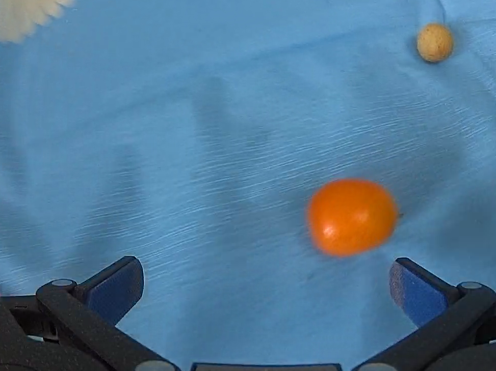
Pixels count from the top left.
Does a rightward nudge carry the blue patterned cloth @ [139, 50] toward the centre or away from the centre of the image?
Toward the centre
Sweeping your eyes across from the left edge, would the blue patterned cloth @ [139, 50] be seen before or after the midpoint?
Before
